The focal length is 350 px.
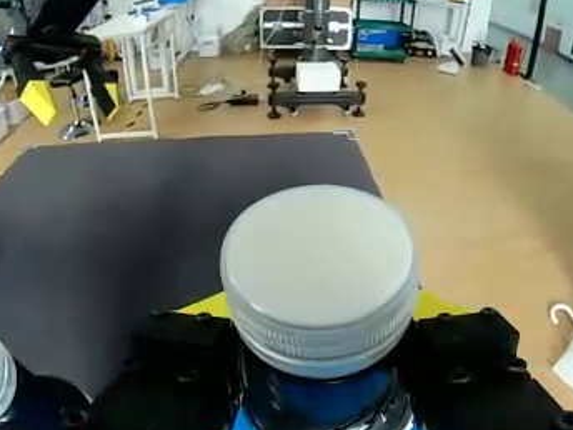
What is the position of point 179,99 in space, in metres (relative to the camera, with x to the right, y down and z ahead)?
(-0.908, -0.914, 2.702)

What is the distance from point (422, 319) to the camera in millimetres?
92

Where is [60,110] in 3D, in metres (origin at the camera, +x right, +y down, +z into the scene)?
(-2.030, -0.802, 2.551)

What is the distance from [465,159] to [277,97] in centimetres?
131.1

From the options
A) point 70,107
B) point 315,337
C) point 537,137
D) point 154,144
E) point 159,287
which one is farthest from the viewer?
point 70,107

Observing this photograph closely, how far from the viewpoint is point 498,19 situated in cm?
337.6

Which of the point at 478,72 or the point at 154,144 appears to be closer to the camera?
the point at 154,144

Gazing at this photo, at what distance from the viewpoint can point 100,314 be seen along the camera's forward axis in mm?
335

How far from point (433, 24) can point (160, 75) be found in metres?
3.263

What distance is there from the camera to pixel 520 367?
68 mm

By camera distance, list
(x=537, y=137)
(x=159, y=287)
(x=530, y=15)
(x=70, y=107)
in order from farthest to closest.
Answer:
(x=530, y=15), (x=70, y=107), (x=537, y=137), (x=159, y=287)

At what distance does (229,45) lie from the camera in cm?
355.9

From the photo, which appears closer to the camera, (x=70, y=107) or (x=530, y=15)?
(x=70, y=107)

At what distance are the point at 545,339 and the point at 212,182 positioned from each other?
1.288 m

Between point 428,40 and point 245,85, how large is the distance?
7.898 ft

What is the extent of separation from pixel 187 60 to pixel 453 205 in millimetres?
3119

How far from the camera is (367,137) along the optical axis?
2168 millimetres

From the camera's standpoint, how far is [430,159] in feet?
6.409

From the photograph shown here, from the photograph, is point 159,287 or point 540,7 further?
point 540,7

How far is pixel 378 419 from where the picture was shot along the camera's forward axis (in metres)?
0.093

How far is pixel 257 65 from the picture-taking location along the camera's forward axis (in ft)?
10.607

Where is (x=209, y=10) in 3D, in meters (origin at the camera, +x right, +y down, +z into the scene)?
(-0.974, -2.283, 3.503)

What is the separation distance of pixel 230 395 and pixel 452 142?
2.351m
